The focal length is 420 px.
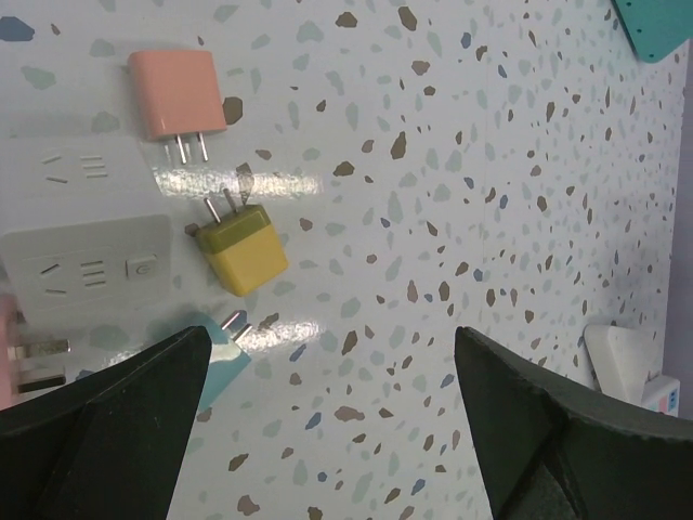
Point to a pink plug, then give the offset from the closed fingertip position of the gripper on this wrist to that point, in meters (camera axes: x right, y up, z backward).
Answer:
(175,91), offset (-0.085, 0.114, -0.071)

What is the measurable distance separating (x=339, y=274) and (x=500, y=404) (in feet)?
0.744

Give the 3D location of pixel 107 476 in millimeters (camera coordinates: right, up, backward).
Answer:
(-51, -44, -86)

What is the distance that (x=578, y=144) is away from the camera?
1.660 ft

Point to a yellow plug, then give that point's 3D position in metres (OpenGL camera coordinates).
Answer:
(244, 249), at (-0.065, 0.008, -0.249)

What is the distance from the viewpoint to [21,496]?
6.4 cm

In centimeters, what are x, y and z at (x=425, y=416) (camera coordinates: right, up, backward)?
(6.7, -14.3, -39.3)

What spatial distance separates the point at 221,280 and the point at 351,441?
17.9 cm

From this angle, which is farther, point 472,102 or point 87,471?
point 472,102

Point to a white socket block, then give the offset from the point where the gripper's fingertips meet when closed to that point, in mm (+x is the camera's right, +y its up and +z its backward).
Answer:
(92, 265), offset (-98, 23, -22)

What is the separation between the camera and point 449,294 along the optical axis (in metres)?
0.397

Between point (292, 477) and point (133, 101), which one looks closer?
point (133, 101)

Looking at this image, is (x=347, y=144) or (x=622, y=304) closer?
(x=347, y=144)

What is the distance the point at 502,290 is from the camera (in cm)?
44.5

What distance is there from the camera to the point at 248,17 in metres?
0.264

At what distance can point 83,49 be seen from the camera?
21.7 cm

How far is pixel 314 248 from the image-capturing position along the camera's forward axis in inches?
12.11

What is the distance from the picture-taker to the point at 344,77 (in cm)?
30.9

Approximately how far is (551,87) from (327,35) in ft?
0.950

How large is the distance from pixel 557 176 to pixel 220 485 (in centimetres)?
45.7
